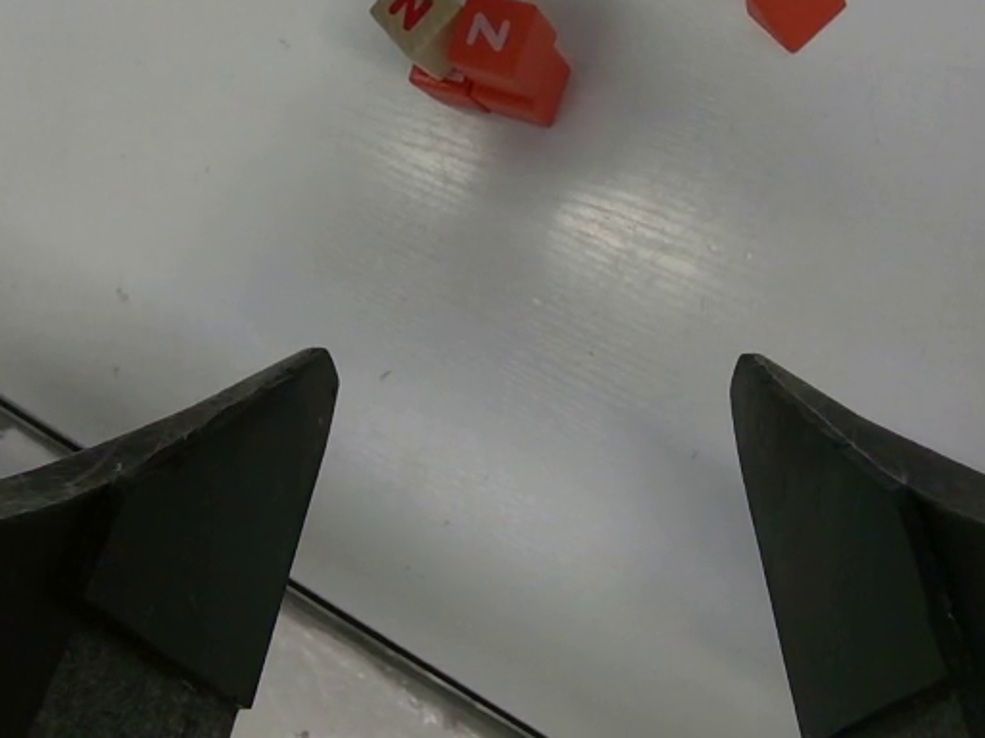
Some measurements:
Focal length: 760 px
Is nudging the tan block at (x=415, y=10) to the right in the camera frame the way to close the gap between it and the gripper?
Yes
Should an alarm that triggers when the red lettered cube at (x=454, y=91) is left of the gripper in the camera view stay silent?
No
